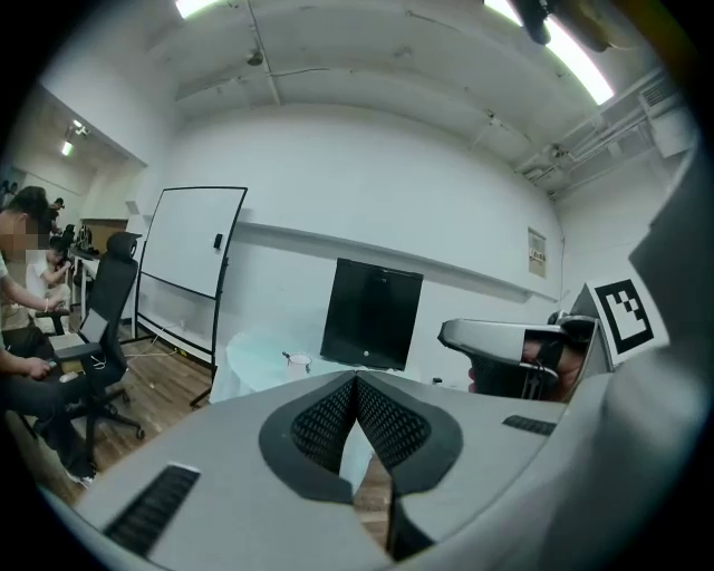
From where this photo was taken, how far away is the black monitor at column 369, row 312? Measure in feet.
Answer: 2.4 feet
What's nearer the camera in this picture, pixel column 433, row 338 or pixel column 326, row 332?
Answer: pixel column 326, row 332
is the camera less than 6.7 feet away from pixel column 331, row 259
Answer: yes
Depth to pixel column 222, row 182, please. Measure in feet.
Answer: 3.8 feet
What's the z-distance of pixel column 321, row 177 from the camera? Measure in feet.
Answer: 4.0 feet
